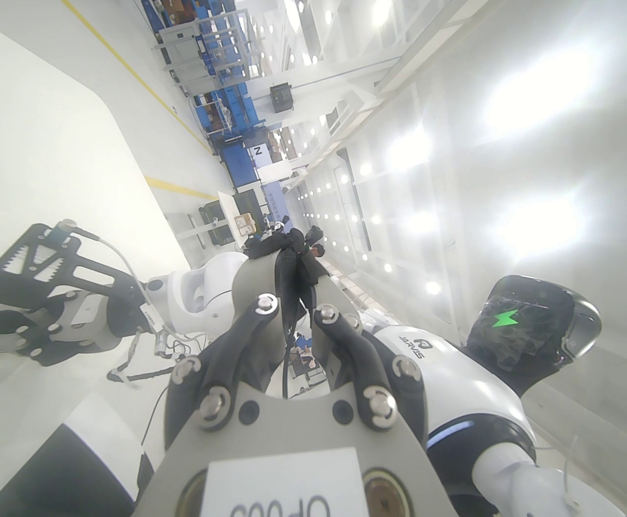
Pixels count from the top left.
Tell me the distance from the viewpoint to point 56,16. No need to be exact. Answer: 164 centimeters
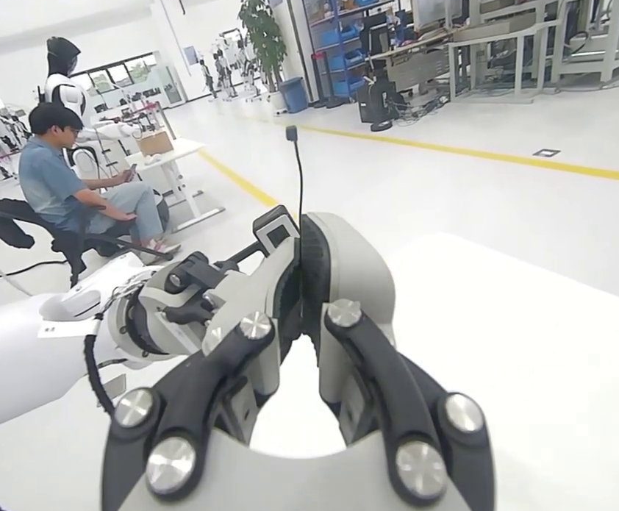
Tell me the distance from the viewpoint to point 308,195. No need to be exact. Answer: 281 centimeters
